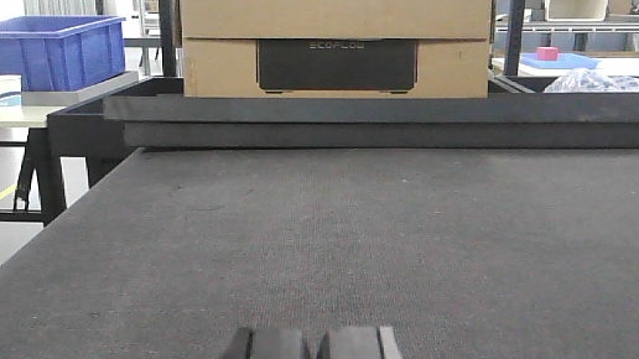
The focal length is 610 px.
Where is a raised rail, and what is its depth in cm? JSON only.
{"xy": [416, 110], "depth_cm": 90.9}
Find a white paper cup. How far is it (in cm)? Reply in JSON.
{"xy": [6, 92], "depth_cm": 137.9}
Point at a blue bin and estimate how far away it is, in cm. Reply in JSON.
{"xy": [32, 51], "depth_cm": 143.1}
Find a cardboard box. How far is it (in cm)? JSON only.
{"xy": [334, 25], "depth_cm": 90.0}
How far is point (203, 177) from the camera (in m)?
0.800
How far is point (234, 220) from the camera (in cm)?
64.1
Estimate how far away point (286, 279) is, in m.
0.509
